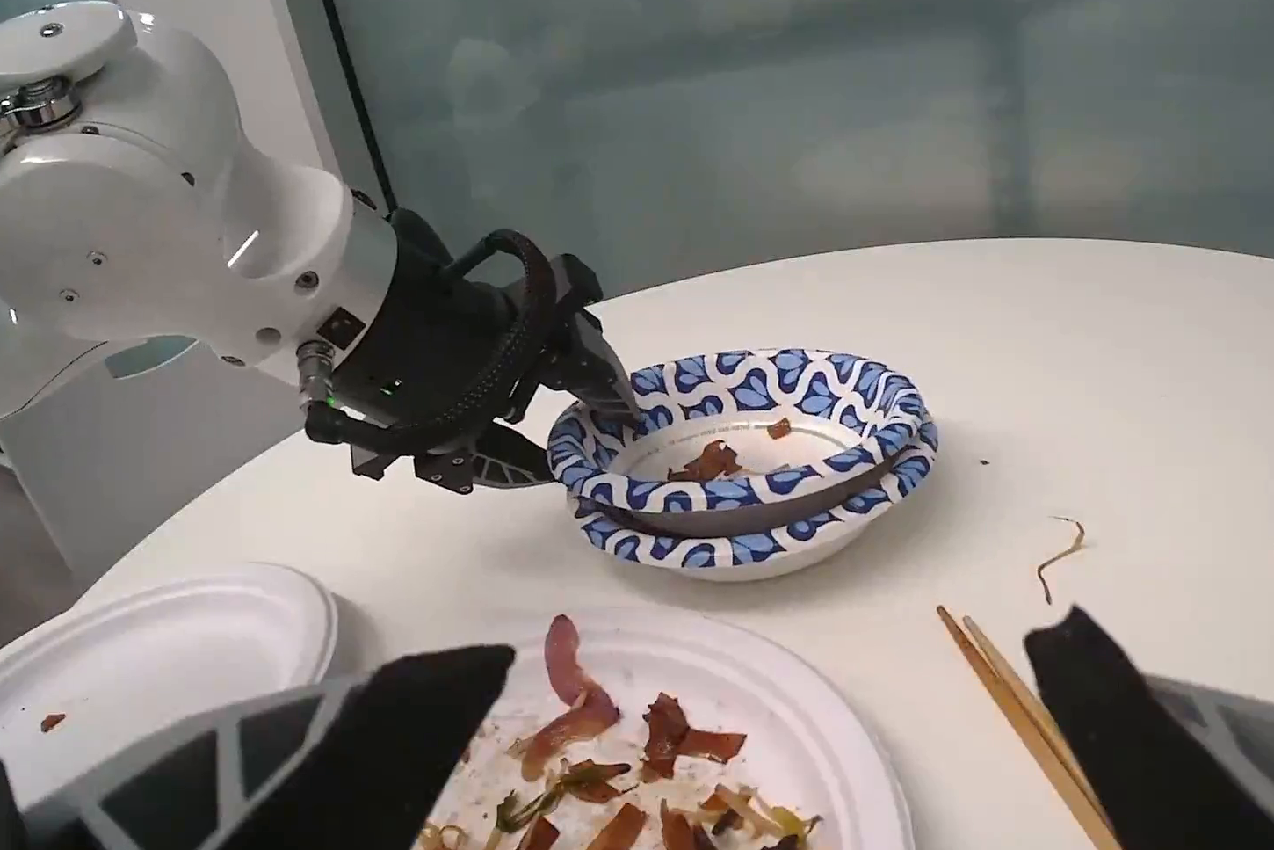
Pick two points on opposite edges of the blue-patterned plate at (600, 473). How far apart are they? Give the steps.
Actual size ≈ 18.2 cm
Edge pixels: (549, 452), (923, 406)
Size in the image = √((923 - 549)² + (452 - 406)²) = 377 px
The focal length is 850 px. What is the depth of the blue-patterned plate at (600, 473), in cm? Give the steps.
Depth = focal length · actual size / size in the image = 850 · 18.2 / 377 = 41.0 cm
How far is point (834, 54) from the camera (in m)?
0.869
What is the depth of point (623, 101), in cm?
100.9
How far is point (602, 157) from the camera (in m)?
1.061
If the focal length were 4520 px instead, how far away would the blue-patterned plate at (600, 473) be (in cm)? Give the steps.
Depth = focal length · actual size / size in the image = 4520 · 18.2 / 377 = 218.2 cm
